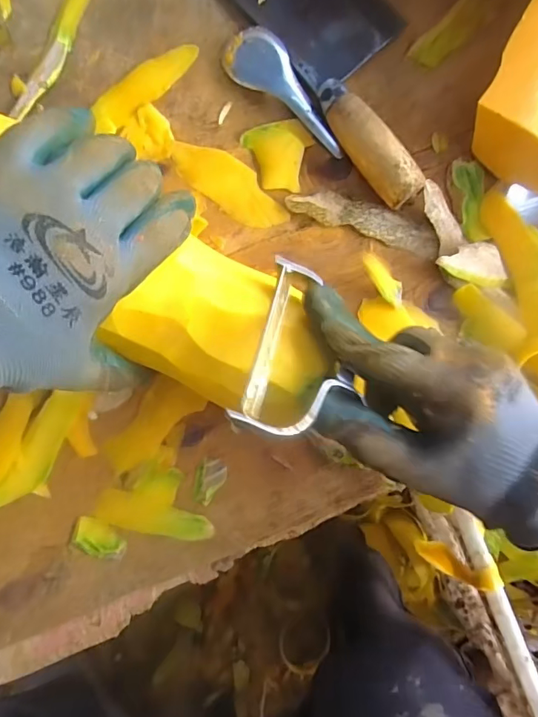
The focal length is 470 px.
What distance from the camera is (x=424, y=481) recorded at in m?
0.23

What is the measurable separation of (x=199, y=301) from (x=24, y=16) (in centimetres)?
28.2

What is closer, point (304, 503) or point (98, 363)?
point (98, 363)

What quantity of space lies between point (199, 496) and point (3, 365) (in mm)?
166

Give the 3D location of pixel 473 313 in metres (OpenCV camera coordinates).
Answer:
(0.143, -0.032, 0.333)

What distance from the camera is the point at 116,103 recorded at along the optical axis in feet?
1.13

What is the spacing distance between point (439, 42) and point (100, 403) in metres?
0.35

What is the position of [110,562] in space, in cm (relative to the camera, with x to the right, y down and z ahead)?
(-11.1, 14.3, 33.3)

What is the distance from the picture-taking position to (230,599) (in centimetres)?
64.7

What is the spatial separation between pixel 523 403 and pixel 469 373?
3.0 centimetres

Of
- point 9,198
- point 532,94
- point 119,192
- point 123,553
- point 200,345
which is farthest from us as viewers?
point 123,553

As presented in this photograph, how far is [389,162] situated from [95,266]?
0.21m

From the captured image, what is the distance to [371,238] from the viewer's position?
1.112ft

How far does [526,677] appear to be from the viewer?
0.37 meters

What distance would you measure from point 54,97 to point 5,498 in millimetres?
288

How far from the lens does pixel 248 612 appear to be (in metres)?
0.64

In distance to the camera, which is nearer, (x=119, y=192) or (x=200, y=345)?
(x=119, y=192)

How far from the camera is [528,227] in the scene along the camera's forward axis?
322mm

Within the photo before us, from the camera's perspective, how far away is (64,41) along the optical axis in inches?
13.70

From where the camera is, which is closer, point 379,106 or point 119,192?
point 119,192

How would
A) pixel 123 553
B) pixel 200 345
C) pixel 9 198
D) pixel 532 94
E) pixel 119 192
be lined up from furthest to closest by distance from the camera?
pixel 123 553
pixel 532 94
pixel 200 345
pixel 119 192
pixel 9 198

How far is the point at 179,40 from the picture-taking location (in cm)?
35.1

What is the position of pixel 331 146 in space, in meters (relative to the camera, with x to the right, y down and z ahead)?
(0.045, -0.154, 0.344)
